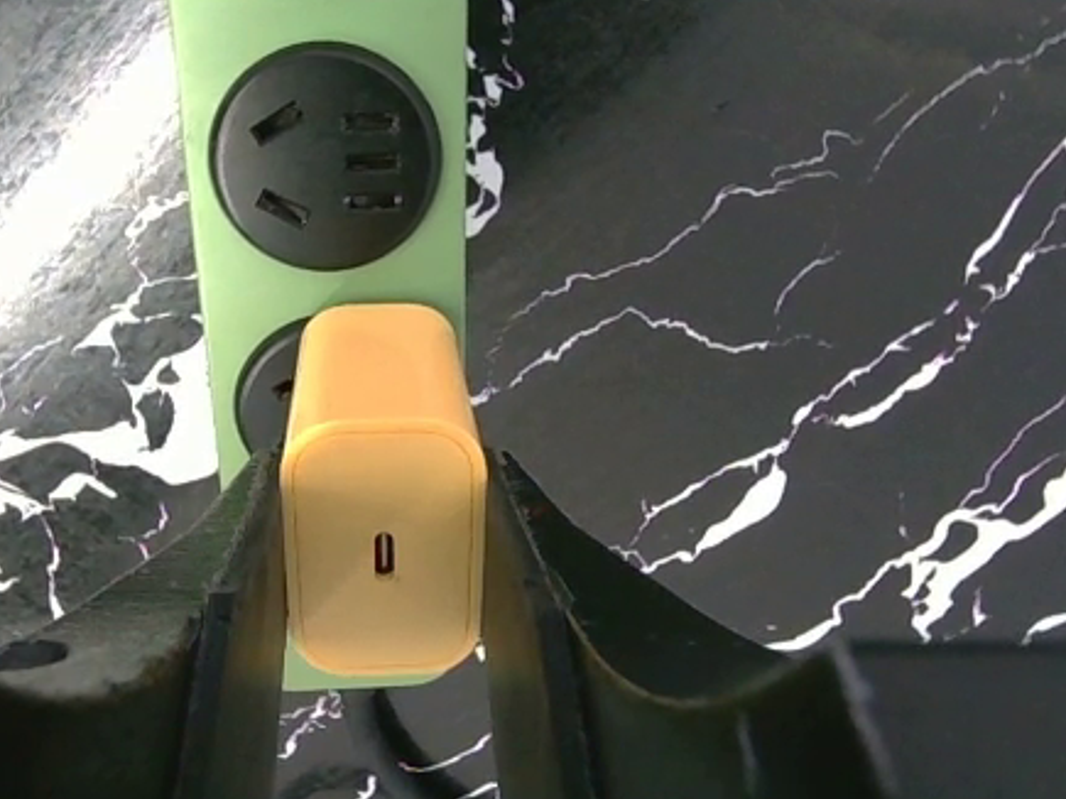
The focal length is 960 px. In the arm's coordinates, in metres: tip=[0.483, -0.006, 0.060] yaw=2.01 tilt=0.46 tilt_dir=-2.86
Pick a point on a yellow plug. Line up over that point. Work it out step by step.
Yellow plug: at (381, 464)
Going straight down, the gripper lands at: (382, 471)
Gap right in the image ≈ -0.001 m
Gap up in the image ≈ 0.014 m
Image right, in the arm's axes = (cos(yaw), sin(yaw)) = (cos(2.01), sin(2.01)) = (-0.425, 0.905)
Image up, in the arm's axes = (-sin(yaw), cos(yaw)) = (-0.905, -0.425)
Move = gap right * image right + gap up * image up = -0.001 * (-0.425, 0.905) + 0.014 * (-0.905, -0.425) = (-0.012, -0.007) m
New position = tip + move = (0.483, -0.006) + (-0.012, -0.007) = (0.471, -0.013) m
Distance to move = sqrt((-0.012)^2 + (-0.007)^2) = 0.014 m
Lined up before the move (within 0.02 m)? 0.014 < 0.02, so yes
